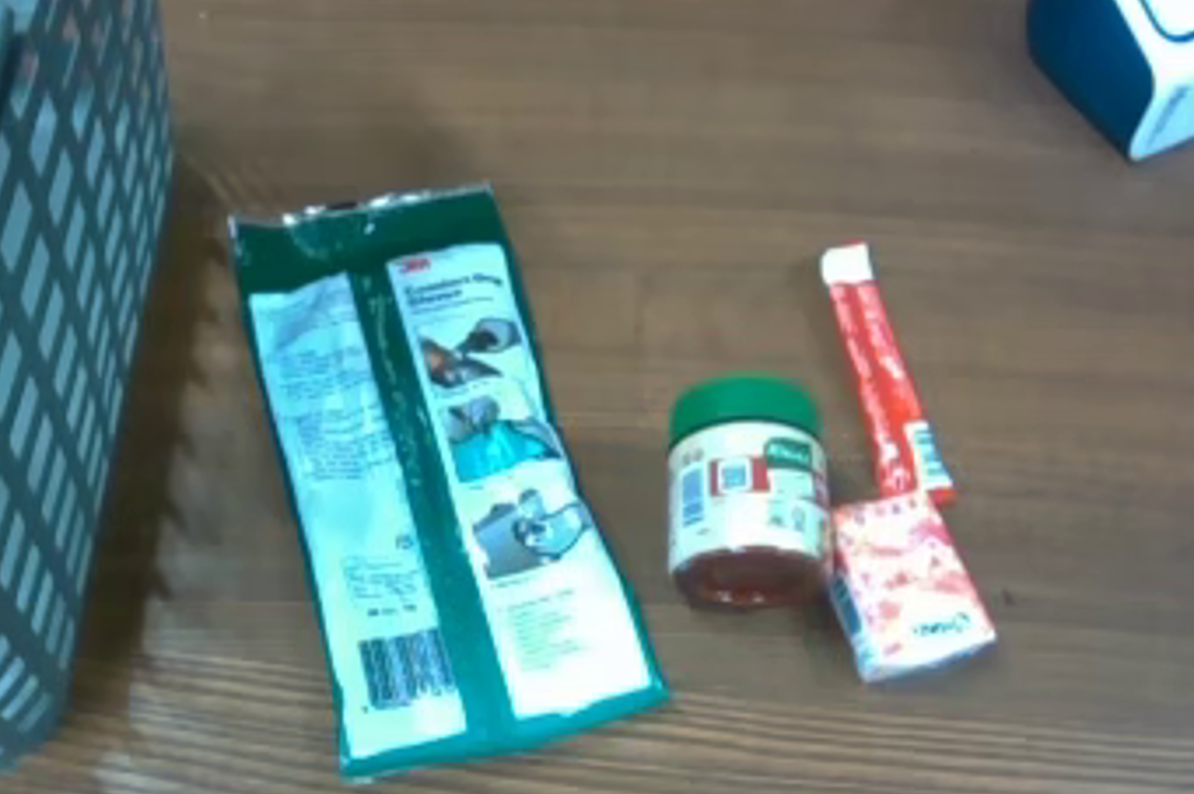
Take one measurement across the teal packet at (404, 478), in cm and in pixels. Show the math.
Physical size: about 12.4 cm
Opposite edges: (292, 503), (562, 445)
Apparent size = sqrt((562 - 292)^2 + (503 - 445)^2) = 276 px
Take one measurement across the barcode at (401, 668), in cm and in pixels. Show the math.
Physical size: about 3.5 cm
Opposite edges: (365, 678), (446, 656)
Apparent size = sqrt((446 - 365)^2 + (678 - 656)^2) = 84 px
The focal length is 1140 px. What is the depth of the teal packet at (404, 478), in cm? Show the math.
Depth = focal length * physical size / apparent size = 1140 * 12.4 / 276 = 51.2 cm
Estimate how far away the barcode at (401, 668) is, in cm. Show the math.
Depth = focal length * physical size / apparent size = 1140 * 3.5 / 84 = 47.5 cm
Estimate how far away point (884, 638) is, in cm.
47.4
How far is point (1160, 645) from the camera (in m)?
0.51
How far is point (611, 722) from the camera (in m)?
0.48
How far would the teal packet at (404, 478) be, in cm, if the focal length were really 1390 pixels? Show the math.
Depth = focal length * physical size / apparent size = 1390 * 12.4 / 276 = 62.4 cm
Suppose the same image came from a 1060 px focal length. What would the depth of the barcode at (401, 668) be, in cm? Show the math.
Depth = focal length * physical size / apparent size = 1060 * 3.5 / 84 = 44.2 cm
